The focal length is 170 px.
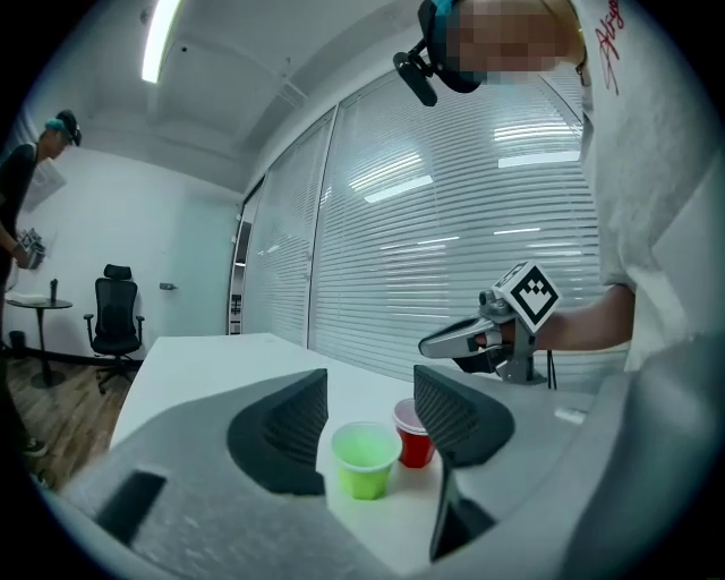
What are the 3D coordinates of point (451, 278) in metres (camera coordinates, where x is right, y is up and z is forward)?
(0.228, 0.025, 0.443)

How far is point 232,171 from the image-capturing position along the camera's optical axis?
6.191 ft

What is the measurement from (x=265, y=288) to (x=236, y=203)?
1969 mm

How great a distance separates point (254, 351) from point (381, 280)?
62.8 cm

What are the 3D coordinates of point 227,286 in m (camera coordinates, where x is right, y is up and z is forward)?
(-1.928, 0.013, 1.927)

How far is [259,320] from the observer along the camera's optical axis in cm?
108.1

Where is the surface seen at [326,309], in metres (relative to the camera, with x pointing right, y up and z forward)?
(-0.176, -0.095, 0.694)

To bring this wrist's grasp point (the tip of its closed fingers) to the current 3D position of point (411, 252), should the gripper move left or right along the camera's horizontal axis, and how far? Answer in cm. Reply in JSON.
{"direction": "right", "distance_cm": 12.6}

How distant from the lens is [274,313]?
950 mm

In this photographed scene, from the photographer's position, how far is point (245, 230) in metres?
2.16

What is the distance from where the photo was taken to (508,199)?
0.36 m

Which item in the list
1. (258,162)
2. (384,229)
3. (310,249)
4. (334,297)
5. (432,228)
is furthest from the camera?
(258,162)

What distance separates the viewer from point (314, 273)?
2.502 feet

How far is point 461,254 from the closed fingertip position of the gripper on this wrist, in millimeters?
432

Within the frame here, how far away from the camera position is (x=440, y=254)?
18.40 inches

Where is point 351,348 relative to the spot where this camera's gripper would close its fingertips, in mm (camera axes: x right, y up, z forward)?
(-70, -171, 488)

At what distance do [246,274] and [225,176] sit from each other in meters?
1.89

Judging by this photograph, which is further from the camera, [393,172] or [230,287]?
[230,287]

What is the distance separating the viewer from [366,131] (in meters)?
0.70

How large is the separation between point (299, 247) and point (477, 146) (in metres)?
0.89

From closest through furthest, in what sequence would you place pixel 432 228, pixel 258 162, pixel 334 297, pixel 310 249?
1. pixel 432 228
2. pixel 334 297
3. pixel 310 249
4. pixel 258 162

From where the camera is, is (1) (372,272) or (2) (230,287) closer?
(1) (372,272)

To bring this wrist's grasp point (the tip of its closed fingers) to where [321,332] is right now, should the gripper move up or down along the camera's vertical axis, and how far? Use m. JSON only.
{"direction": "down", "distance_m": 0.140}

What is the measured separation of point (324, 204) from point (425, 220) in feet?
1.75

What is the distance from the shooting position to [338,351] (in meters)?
0.63

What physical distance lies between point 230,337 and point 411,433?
1.04 m
